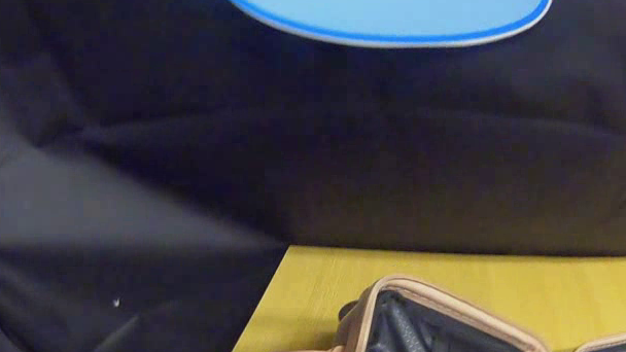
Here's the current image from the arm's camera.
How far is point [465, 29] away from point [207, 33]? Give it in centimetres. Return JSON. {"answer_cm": 23.3}
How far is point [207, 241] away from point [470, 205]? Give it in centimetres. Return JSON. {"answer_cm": 37.4}
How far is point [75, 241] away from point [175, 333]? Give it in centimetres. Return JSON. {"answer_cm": 23.5}
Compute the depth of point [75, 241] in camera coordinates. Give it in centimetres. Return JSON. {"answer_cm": 35.9}
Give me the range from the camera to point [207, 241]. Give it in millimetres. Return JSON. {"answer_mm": 462}
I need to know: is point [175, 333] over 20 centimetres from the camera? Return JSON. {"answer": true}
